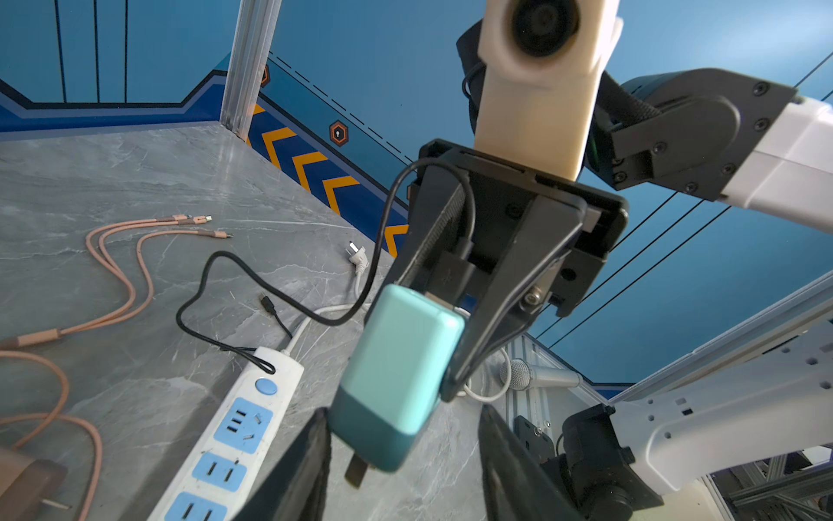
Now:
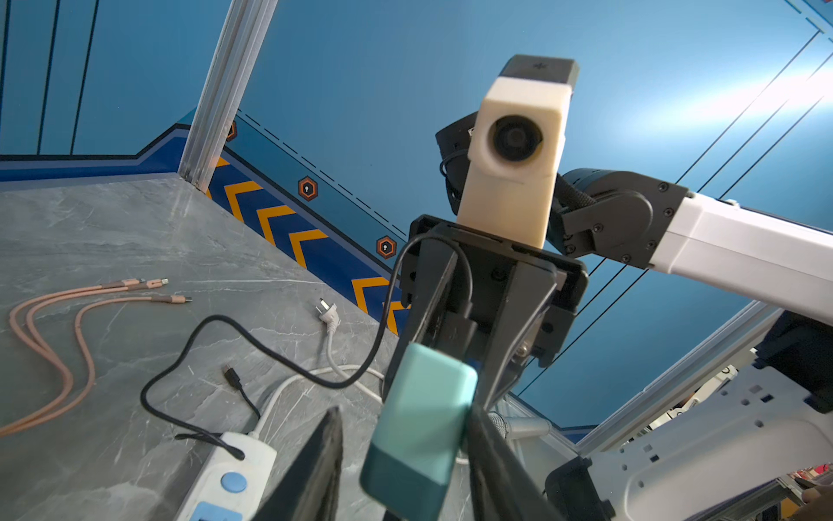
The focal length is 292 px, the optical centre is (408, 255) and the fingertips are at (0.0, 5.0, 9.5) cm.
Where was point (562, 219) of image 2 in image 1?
[611, 138]
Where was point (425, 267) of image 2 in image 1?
[424, 199]
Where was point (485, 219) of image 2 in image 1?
[504, 143]
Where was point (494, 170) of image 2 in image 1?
[513, 72]
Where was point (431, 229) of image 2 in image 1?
[441, 155]
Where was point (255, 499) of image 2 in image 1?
[283, 403]
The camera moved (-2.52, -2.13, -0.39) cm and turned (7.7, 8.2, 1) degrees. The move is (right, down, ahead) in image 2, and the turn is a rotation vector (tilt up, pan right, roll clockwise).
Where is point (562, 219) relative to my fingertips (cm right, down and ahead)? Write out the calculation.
Match in image 1: (611, 138)
Lens distortion: small, but non-square pixels can throw off triangulation
Estimated depth ~ 20.5 cm
Right of the camera = (x - centre x) * depth / focal length = (562 - 408) * 20.5 / 292 = 10.8 cm
Down from the camera = (y - centre y) * depth / focal length = (219 - 255) * 20.5 / 292 = -2.5 cm
From the fingertips = (right, down, depth) - fingertips = (10.8, -2.5, 20.5) - (0.0, 5.0, 9.5) = (10.8, -7.5, 11.0) cm
Would the fingertips close on that exact spot? no
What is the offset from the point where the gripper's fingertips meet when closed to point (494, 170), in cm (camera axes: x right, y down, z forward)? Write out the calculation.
Match in image 1: (513, 72)
Lens distortion: small, but non-square pixels can throw off triangulation
Estimated depth ~ 13.2 cm
Right of the camera ~ 3.9 cm
Down from the camera ~ -3.6 cm
From the fingertips = (right, down, depth) - fingertips = (3.9, -3.6, 13.2) - (0.0, 5.0, 9.5) = (3.9, -8.6, 3.7) cm
Would the fingertips close on that exact spot? no
